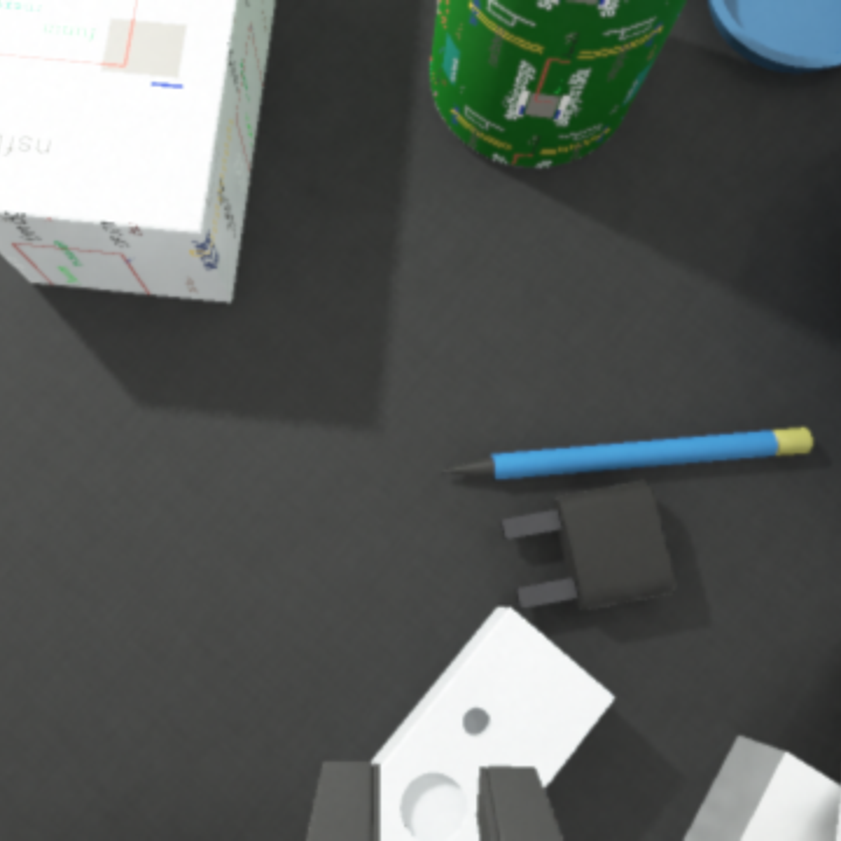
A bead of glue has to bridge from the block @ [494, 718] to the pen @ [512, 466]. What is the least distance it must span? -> 4 cm.
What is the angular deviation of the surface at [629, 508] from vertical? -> 87°.
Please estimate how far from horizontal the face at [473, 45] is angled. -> 90°.
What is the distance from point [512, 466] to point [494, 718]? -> 8 cm.
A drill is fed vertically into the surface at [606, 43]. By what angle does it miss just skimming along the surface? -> 0°.
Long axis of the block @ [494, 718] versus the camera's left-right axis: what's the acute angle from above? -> 50°.
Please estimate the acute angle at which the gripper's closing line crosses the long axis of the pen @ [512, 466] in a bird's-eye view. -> 6°.
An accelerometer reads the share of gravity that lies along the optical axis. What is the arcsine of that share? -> 78°.
